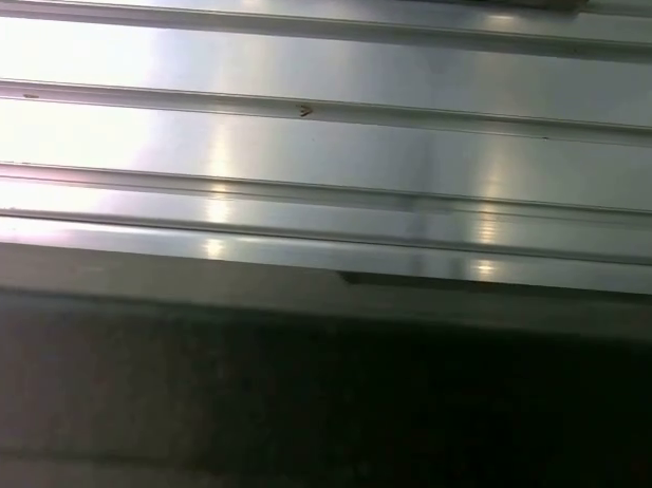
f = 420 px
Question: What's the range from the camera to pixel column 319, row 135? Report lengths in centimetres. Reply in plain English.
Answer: From the lens, pixel column 319, row 135 is about 20.4 cm away.

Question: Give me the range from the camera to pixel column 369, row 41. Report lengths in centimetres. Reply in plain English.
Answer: Pixel column 369, row 41 is at a depth of 20.1 cm.

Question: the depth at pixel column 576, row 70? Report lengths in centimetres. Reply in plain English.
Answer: The distance from the camera to pixel column 576, row 70 is 19.9 cm.

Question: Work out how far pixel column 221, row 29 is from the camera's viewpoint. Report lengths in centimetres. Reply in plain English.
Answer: Pixel column 221, row 29 has a depth from the camera of 20.2 cm.

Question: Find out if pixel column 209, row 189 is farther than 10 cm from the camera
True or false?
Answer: True.

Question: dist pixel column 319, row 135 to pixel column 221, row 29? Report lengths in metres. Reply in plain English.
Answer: From pixel column 319, row 135 to pixel column 221, row 29 it is 0.070 m.

